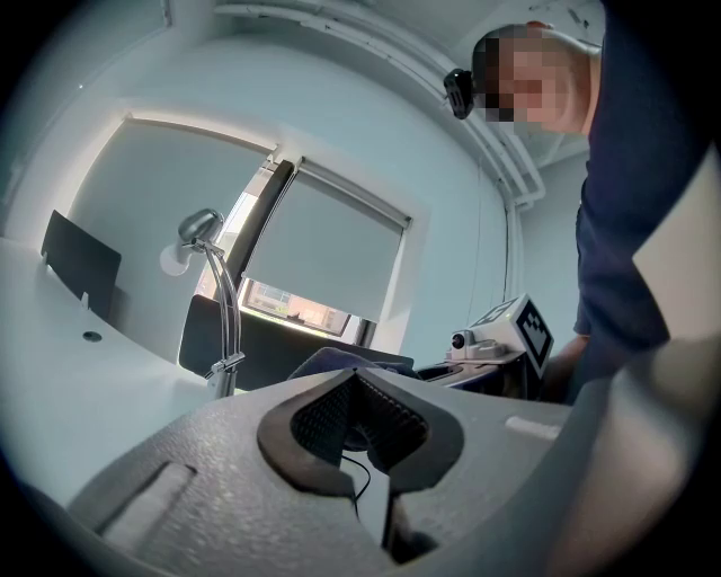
[request] What's the z-distance of point 505,287 from the camera?
[reply] Roughly 130 cm from the viewpoint.
[request] What's the camera depth reading for point 419,262?
[reply] Point 419,262 sits about 84 cm away.
[request] Which is nearer to the camera, would you say: point 408,223 or point 414,200?
[reply] That's point 414,200.
[request] what is distance of point 426,240 to the camera
[reply] Its depth is about 86 cm.
[request] Depth to point 248,163, please.
[reply] Depth: 61 cm.
[request] For the log: distance between point 426,240 and point 505,287?
[reply] That's roughly 112 cm.
